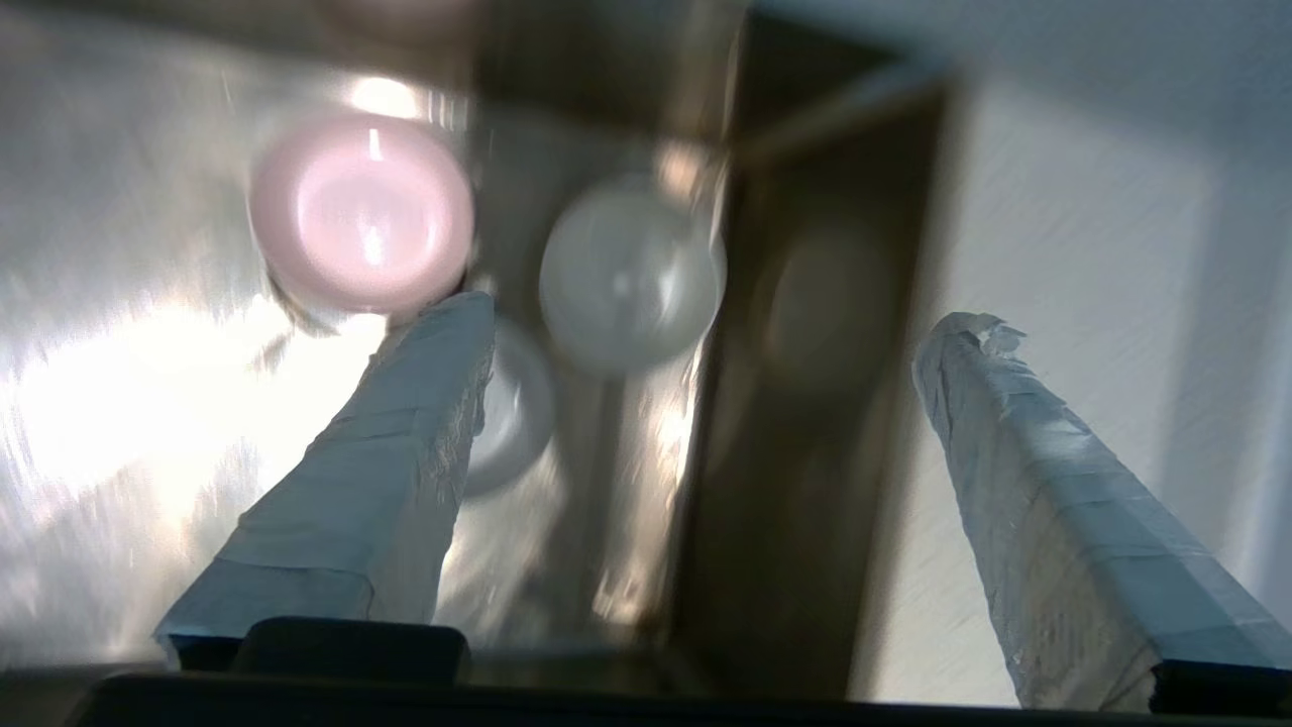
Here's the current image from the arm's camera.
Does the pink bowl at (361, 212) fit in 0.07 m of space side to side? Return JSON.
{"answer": false}

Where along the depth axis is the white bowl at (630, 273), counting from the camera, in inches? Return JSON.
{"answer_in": 17.4}

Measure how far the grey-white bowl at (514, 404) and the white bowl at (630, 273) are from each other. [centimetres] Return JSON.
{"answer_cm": 11.9}

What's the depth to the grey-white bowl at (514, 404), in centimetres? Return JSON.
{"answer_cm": 44.0}

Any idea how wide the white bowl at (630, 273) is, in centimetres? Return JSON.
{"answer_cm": 12.8}

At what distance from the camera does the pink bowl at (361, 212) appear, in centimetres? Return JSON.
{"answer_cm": 39.5}

